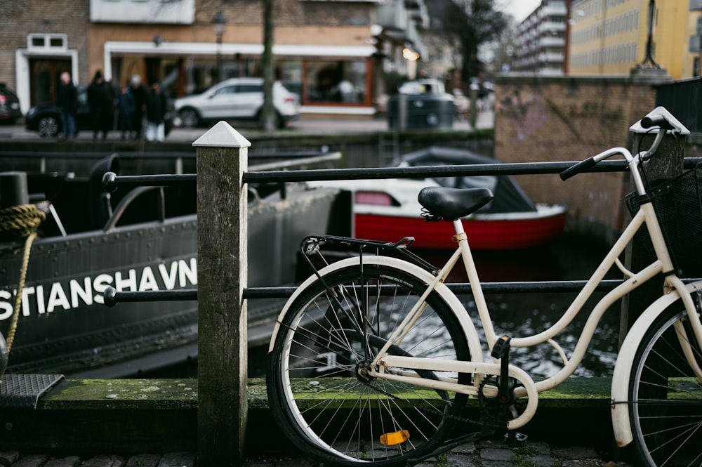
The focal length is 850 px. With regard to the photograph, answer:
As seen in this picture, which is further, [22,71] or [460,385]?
[22,71]

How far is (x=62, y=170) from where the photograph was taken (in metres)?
18.8

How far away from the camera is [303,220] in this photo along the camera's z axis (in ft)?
29.9

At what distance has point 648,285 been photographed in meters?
3.25

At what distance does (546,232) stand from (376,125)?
14.4 metres

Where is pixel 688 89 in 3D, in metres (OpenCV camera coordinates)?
(5.32, -2.27, 13.48)

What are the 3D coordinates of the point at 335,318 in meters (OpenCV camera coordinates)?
(-0.06, 0.30, 3.07)

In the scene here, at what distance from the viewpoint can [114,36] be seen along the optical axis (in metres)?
37.2

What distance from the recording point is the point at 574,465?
3.23 meters

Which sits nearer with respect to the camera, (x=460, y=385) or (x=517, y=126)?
(x=460, y=385)

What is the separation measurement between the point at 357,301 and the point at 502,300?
1234cm

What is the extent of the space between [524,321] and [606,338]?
5.18ft

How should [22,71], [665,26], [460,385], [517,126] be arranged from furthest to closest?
[22,71] → [517,126] → [665,26] → [460,385]

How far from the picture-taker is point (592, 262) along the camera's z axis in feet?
61.6

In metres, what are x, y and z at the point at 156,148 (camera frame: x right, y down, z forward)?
(-4.96, -2.17, 21.83)

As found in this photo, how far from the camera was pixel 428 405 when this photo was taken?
3328 millimetres

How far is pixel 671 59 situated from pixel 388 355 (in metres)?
17.6

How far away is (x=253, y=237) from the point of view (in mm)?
8336

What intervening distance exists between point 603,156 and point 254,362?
17.7 feet

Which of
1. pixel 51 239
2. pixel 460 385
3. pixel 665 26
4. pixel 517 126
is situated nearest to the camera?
pixel 460 385

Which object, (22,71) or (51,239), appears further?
(22,71)

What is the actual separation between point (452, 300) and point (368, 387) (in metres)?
0.57

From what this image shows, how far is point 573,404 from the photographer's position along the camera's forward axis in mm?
3381
